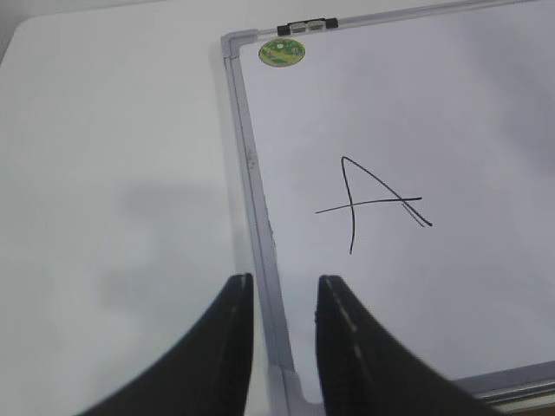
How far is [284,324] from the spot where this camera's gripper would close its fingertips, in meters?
0.213

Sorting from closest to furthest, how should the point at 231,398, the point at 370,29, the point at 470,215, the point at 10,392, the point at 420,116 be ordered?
the point at 231,398
the point at 10,392
the point at 470,215
the point at 420,116
the point at 370,29

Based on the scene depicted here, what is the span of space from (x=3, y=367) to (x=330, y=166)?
1.021 ft

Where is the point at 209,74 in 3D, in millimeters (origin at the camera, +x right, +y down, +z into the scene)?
(-81, -143, 510)

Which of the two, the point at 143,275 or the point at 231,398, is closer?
the point at 231,398

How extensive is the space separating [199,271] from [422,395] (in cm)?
30.4

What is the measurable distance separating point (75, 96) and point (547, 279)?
505 millimetres

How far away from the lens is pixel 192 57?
532 millimetres

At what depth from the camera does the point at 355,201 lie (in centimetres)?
38.8

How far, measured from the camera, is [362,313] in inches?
3.64

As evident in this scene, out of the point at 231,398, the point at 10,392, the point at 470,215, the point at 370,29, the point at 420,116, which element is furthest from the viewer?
the point at 370,29

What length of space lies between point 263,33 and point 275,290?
0.355m

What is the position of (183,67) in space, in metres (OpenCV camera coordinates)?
(-0.114, -0.154, 0.521)

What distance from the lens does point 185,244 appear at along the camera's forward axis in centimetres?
37.1

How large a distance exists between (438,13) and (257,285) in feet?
1.447

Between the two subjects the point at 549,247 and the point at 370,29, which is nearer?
the point at 549,247

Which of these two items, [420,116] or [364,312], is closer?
[364,312]

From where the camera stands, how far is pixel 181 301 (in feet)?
1.114

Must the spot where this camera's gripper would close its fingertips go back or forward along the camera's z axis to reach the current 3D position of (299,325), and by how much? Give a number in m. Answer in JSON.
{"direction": "forward", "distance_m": 0.202}

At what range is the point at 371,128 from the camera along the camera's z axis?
0.441 m

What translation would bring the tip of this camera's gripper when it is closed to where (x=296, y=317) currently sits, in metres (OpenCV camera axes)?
(0.012, 0.063, 0.205)

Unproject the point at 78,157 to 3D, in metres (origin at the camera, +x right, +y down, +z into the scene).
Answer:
(-0.203, -0.037, 0.439)

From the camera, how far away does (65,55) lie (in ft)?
1.796

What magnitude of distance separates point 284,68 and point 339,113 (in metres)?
0.099

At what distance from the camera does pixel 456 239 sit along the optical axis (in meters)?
0.359

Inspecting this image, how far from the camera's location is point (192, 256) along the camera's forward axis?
1.190ft

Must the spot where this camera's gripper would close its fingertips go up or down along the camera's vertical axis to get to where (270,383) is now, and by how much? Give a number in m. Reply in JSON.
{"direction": "down", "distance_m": 0.100}
